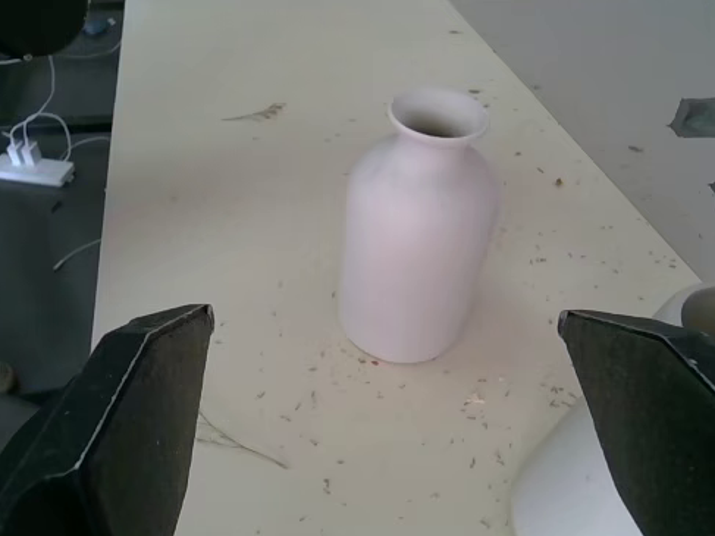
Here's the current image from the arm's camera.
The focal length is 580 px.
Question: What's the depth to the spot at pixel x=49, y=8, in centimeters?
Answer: 29.7 centimeters.

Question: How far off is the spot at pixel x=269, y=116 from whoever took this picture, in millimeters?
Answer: 514 millimeters.

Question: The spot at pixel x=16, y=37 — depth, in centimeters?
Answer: 29.7 centimeters.

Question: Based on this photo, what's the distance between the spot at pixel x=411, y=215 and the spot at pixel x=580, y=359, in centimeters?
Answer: 16.9 centimeters.

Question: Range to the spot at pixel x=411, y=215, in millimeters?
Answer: 265 millimeters.

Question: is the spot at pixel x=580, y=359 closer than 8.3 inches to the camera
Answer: Yes.

